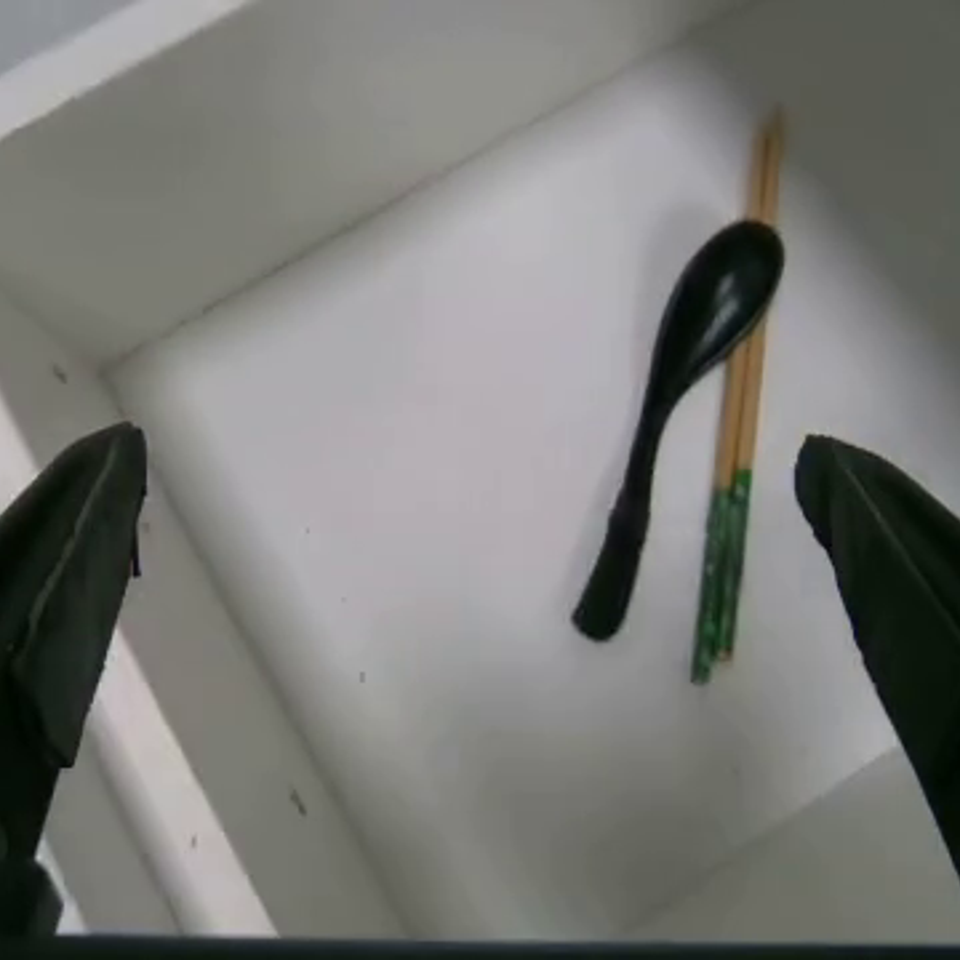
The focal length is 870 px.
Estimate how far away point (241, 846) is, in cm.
20.8
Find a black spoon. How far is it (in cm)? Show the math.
Pixel: (726, 284)
Endpoints: (574, 615), (755, 223)
Span in pixels = sqrt((755 - 574)^2 + (615 - 223)^2) = 432 px
Actual span ≈ 16.7 cm
Distance = focal length * actual span / span in pixels = 870 * 16.7 / 432 = 33.6 cm
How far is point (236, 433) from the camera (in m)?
0.371
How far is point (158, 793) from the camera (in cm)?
20.4
